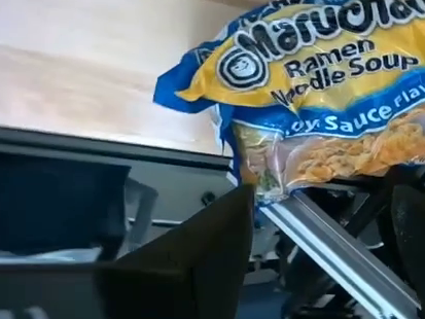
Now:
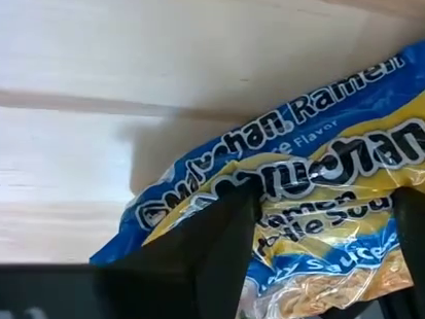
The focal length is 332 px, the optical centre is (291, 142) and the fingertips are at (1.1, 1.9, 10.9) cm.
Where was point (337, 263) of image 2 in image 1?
[350, 122]
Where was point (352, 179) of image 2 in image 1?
[371, 28]
